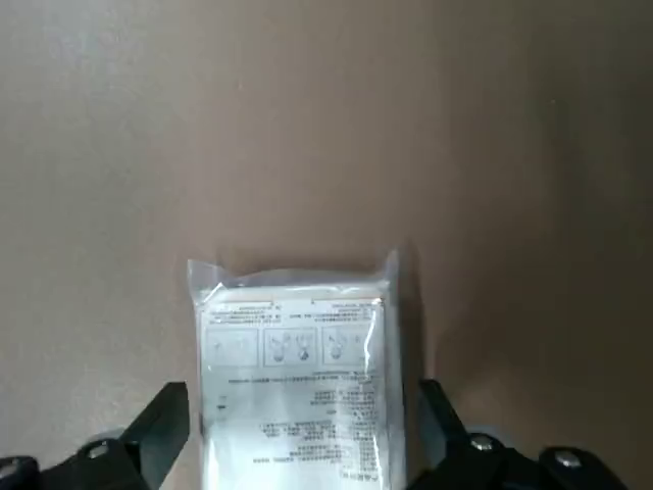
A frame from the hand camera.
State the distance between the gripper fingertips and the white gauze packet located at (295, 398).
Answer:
Around 1.7 cm
